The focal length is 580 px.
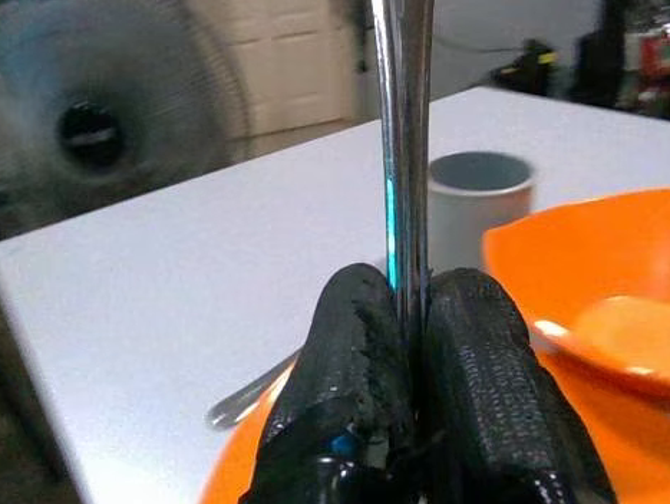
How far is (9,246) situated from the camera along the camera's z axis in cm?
56.5

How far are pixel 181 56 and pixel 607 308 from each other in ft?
2.236

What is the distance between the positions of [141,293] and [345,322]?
16.68 inches

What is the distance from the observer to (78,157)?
2.754ft

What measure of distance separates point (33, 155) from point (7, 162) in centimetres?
4.2

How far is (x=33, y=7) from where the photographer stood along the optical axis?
80.5cm

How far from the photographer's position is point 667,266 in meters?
0.369

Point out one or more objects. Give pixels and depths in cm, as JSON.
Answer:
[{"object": "slim silver utensil", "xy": [399, 81], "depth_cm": 8.0}]

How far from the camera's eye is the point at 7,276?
0.518m

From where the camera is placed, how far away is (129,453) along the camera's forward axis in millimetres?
329

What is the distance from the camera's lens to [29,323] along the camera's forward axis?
0.453 metres

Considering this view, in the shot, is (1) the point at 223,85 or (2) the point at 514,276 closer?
(2) the point at 514,276

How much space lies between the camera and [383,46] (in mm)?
81

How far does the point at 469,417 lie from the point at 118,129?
0.854 metres

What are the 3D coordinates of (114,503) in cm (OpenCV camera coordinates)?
(-11.1, 12.7, 30.1)

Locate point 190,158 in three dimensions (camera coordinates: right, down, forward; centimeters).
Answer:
(-21.5, -13.9, 88.3)

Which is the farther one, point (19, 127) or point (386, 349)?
point (19, 127)

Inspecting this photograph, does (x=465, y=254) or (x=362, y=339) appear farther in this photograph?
(x=465, y=254)
